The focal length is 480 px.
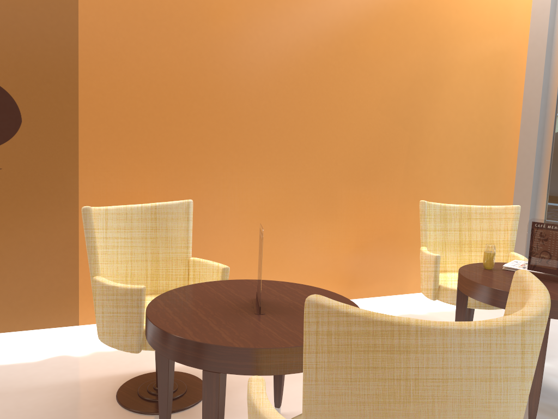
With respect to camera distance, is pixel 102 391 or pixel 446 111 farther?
pixel 446 111

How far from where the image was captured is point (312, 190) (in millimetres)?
3888

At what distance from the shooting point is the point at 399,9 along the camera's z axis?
4.02 meters

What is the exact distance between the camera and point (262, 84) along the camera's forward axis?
3.61 m

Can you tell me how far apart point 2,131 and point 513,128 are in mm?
4355

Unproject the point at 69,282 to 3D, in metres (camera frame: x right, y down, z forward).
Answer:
(-1.40, 0.49, 3.22)

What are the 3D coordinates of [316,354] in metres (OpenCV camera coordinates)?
(0.08, 0.29, 0.98)

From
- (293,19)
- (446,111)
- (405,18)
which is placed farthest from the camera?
(446,111)

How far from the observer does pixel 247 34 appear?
352 cm

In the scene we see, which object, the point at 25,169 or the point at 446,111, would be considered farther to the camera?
the point at 446,111

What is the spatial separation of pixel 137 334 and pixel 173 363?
0.24 m

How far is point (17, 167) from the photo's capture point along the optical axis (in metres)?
3.02

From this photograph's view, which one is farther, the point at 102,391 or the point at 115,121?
the point at 115,121

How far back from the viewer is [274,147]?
371 cm

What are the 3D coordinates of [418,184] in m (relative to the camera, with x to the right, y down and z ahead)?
(1.24, -0.23, 4.32)

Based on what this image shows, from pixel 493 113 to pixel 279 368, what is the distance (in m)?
3.90

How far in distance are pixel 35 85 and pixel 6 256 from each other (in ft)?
3.55

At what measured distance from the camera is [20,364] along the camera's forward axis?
288 cm

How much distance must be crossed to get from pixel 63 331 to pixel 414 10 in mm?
3730

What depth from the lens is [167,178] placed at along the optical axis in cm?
340

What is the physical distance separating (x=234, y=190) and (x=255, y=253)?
525mm

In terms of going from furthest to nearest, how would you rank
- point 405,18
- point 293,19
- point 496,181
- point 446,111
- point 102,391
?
point 496,181 > point 446,111 > point 405,18 > point 293,19 > point 102,391

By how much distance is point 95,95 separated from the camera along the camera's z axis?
3.15 m
